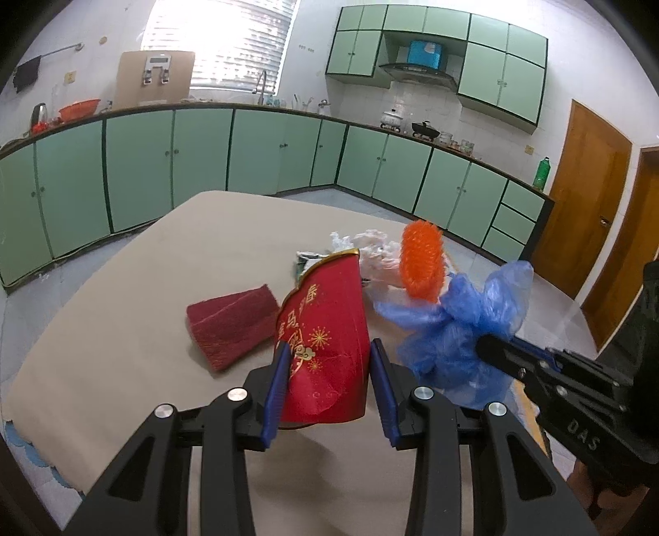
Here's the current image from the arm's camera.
The red paper located at 325,330 sits 0.108 m from the camera.
From the viewpoint of this photo, the point at 437,379 is 0.149 m away.
From the lens, the point at 265,323 is about 0.210 m away.
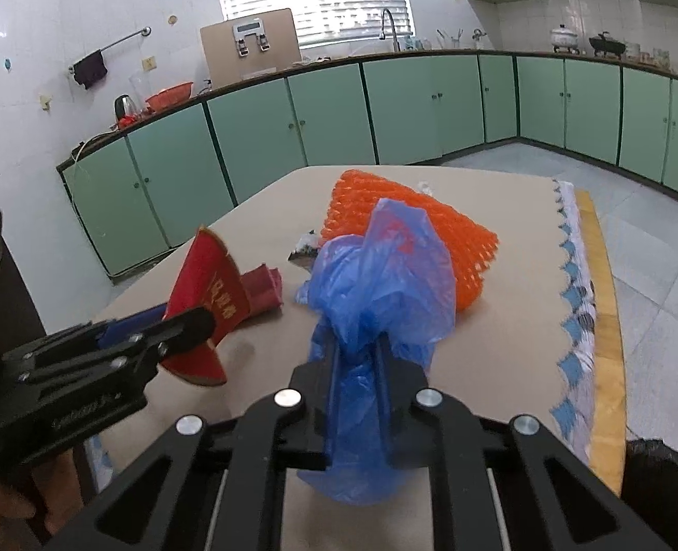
The point at 541,357 sits 0.184 m from the camera.
From the viewpoint of this photo, the blue bag located at 382,284 is 0.117 m away.
From the lens, the point at 299,329 is about 0.269 m away.
